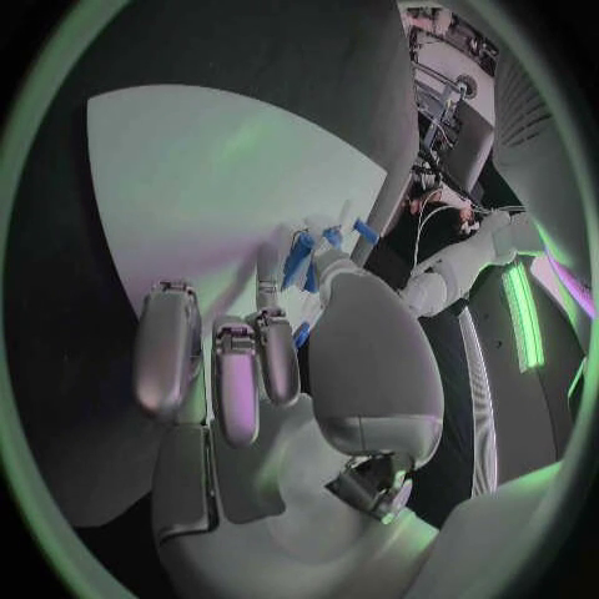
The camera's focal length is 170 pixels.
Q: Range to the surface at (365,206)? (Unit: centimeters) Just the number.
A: 26.2
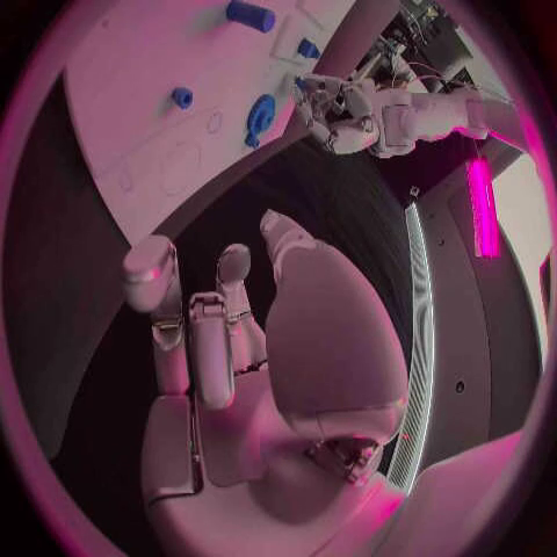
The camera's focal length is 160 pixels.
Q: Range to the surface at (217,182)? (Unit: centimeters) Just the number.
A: 28.6
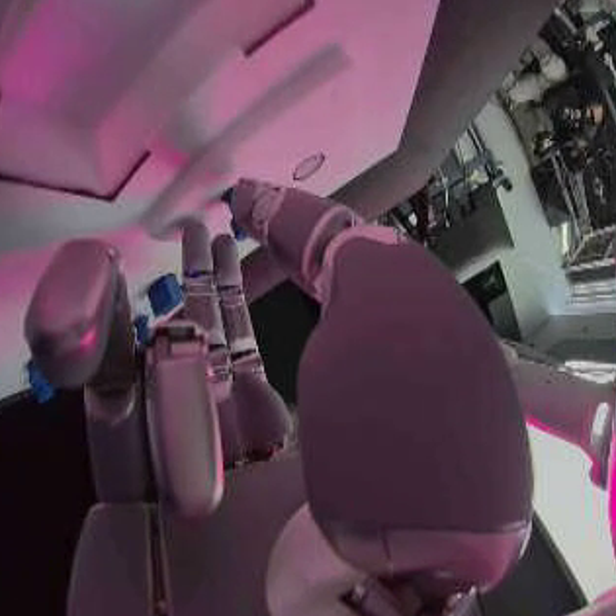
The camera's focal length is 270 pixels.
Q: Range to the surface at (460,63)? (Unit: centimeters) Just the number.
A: 13.7
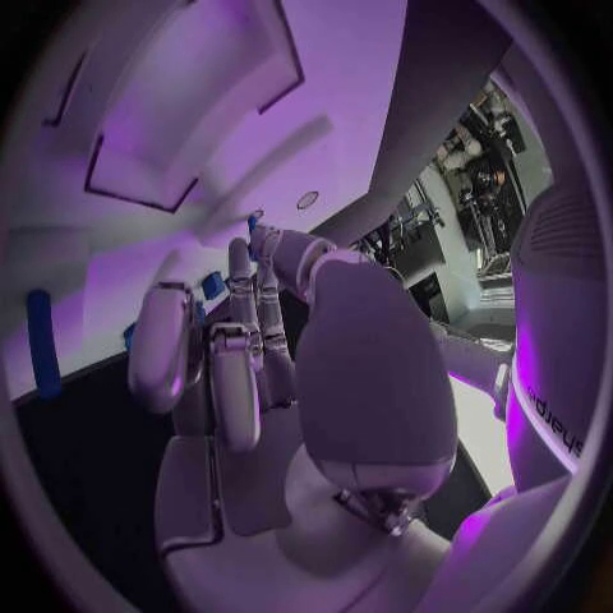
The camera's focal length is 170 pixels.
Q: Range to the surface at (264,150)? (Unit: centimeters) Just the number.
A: 7.8
